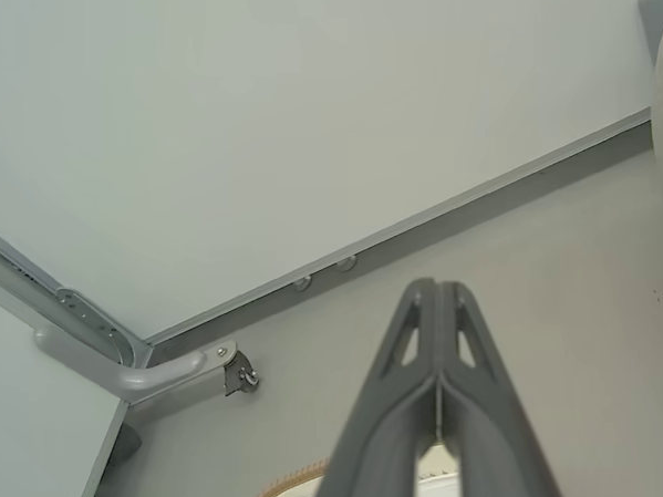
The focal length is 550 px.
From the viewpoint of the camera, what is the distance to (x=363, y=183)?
30.82 inches

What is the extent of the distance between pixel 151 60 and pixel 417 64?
0.326m

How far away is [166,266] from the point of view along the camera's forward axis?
0.905 m

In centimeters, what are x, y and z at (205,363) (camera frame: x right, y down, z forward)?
(-18.8, 17.6, 86.7)

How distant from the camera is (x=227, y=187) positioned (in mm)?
806

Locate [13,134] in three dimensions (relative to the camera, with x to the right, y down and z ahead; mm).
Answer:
(-413, -150, 777)

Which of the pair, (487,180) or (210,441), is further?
(210,441)

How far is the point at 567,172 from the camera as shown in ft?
2.575

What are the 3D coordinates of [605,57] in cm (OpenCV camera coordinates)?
(34.4, -24.2, 63.8)

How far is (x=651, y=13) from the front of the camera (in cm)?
59.2

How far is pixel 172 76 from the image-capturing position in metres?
0.710

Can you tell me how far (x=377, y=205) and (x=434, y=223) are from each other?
0.137 m

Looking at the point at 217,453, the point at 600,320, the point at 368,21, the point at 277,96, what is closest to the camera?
the point at 600,320

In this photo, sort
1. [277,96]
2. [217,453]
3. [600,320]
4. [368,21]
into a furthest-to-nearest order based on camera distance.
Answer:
[217,453] > [277,96] > [368,21] > [600,320]

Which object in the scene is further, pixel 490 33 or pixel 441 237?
pixel 441 237

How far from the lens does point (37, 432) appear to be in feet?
2.540

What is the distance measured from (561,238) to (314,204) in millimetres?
356

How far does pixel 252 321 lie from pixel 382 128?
45.3cm

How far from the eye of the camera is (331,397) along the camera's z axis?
2.495ft

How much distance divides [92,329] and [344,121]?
1.858 feet

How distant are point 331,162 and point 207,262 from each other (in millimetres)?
271

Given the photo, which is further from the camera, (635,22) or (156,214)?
(156,214)

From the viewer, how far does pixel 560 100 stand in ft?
2.227
